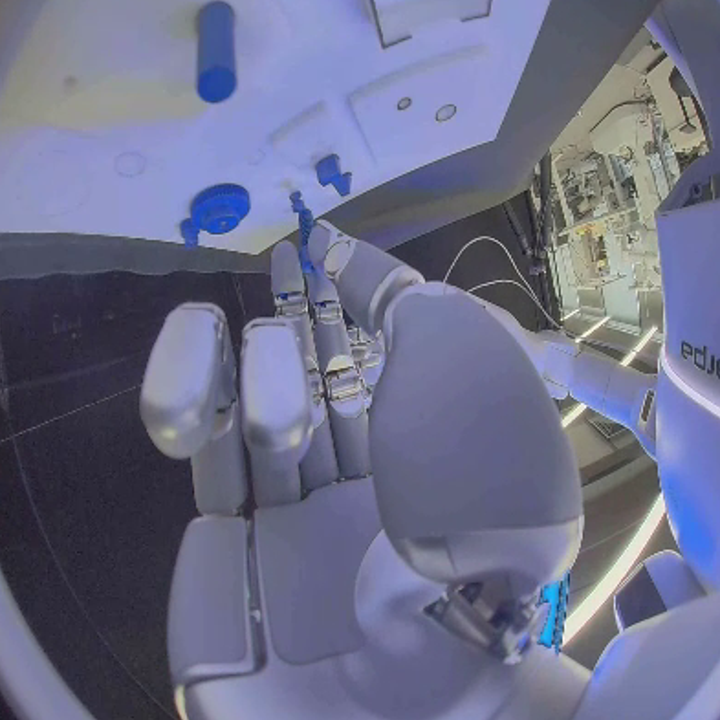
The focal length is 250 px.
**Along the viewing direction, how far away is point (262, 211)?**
10.6 in

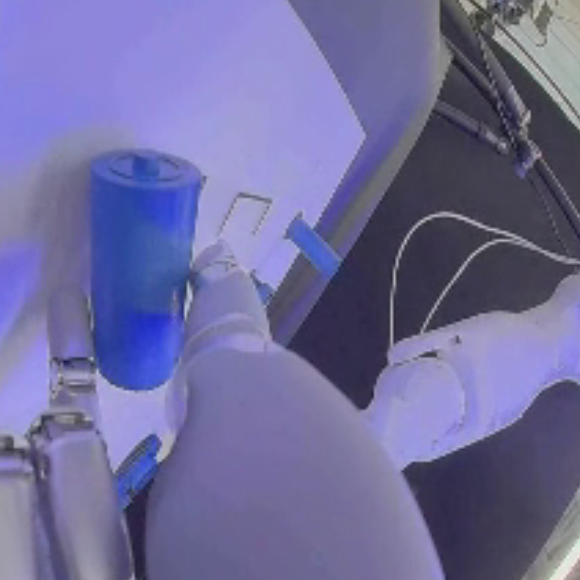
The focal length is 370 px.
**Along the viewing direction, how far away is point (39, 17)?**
2.6 in

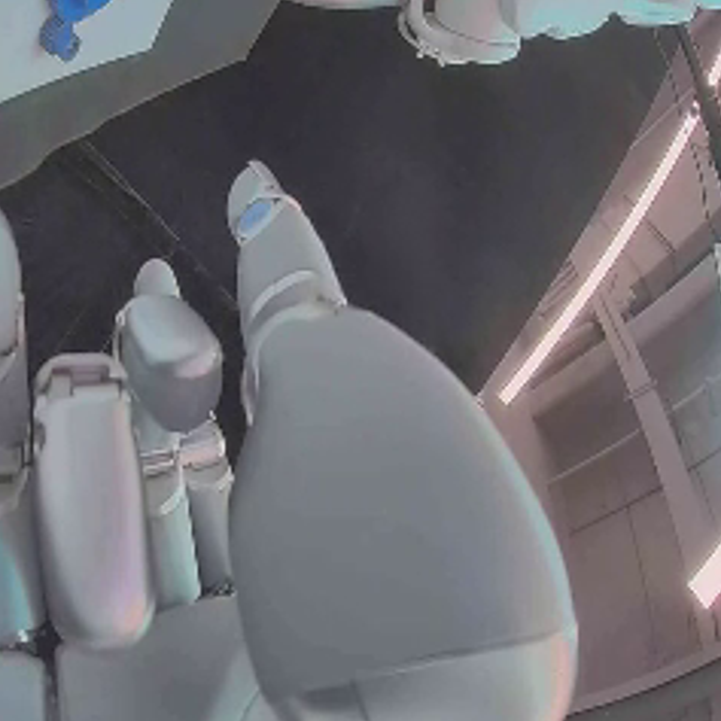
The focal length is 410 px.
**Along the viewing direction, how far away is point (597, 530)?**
88.8 in

